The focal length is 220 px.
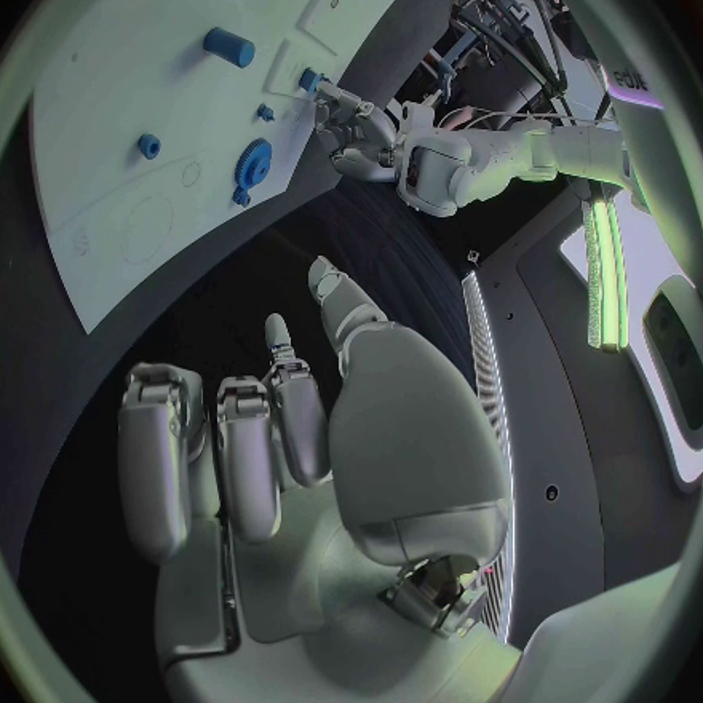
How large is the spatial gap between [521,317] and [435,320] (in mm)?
989

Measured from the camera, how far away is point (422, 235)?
2443mm

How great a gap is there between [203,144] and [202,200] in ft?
0.209

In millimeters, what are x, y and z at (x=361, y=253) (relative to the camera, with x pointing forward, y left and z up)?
(1192, -63, 453)

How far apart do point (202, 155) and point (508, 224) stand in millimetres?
3432

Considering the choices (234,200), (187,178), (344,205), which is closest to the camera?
(187,178)

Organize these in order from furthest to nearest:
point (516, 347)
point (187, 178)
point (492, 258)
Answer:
point (492, 258) → point (516, 347) → point (187, 178)

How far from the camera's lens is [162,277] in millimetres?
204

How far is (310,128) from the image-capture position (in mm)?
292

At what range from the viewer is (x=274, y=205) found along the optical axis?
401mm

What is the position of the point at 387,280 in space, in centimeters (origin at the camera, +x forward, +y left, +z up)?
(128.4, -22.2, 34.8)

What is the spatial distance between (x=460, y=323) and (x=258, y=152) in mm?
2333

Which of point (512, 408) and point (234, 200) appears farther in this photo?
point (512, 408)

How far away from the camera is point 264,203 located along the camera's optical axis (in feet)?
1.177

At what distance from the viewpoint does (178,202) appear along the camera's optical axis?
155 millimetres

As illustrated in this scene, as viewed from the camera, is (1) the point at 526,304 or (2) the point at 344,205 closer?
(2) the point at 344,205

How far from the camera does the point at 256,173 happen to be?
0.224 meters

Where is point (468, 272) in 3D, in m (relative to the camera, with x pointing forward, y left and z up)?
(2.624, -1.605, 0.860)

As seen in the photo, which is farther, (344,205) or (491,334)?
(491,334)

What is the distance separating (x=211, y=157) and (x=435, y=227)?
2850 millimetres

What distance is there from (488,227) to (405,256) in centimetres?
174.1

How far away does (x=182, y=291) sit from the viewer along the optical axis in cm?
27.0

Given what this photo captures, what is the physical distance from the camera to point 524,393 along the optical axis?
135.1 centimetres
